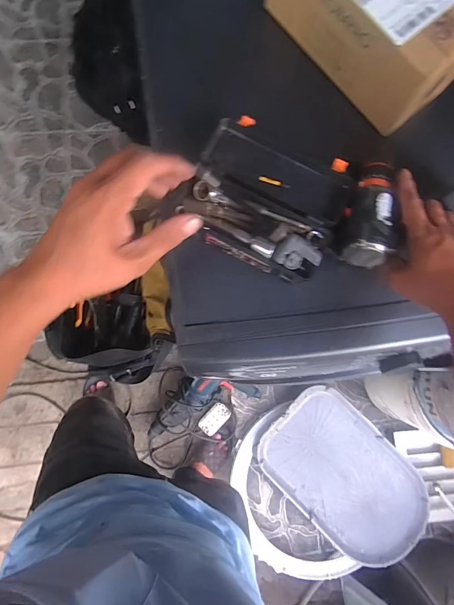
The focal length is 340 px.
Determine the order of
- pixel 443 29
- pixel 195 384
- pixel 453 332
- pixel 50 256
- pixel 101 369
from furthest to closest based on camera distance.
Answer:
pixel 195 384 > pixel 101 369 > pixel 443 29 > pixel 453 332 > pixel 50 256

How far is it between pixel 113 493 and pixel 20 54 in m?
1.680

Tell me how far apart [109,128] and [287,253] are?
125.1cm

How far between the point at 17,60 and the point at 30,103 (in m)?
0.195

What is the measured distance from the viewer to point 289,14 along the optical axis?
0.450 metres

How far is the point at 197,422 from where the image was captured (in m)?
1.191

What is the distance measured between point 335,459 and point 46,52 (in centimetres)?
190.2

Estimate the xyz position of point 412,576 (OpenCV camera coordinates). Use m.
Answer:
(0.647, 0.954, 1.183)

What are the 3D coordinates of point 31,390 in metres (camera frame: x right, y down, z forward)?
(-0.673, 0.302, 1.177)

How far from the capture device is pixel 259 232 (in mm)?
409

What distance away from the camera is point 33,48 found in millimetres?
1382

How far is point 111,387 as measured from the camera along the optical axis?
1.177 metres

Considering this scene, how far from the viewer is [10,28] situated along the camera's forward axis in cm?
139.5

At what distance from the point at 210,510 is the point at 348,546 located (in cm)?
91.2

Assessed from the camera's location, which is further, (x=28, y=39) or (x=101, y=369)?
(x=28, y=39)

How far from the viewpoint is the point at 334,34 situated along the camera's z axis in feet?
1.363

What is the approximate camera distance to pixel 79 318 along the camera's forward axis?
3.696ft

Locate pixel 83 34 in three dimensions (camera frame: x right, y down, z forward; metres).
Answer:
(-0.469, -0.881, 1.121)

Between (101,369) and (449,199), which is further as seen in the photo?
(101,369)

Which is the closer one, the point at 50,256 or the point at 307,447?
the point at 50,256

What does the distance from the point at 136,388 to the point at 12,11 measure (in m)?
1.613

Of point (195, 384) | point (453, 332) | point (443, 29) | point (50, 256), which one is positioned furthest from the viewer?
point (195, 384)

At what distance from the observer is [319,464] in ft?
3.825
